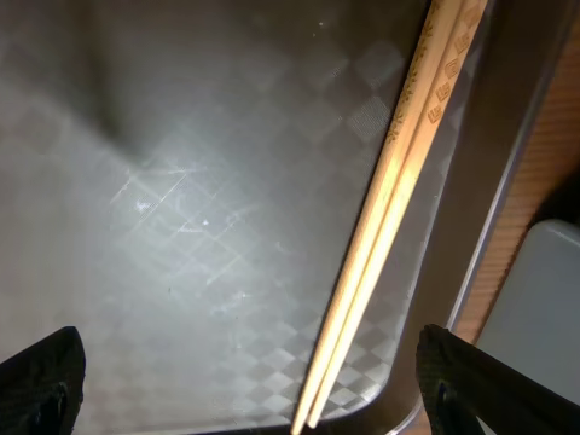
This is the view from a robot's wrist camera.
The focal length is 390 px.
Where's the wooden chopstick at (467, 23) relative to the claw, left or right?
right
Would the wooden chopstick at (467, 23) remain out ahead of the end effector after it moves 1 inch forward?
yep
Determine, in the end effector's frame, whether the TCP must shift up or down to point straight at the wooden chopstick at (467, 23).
up
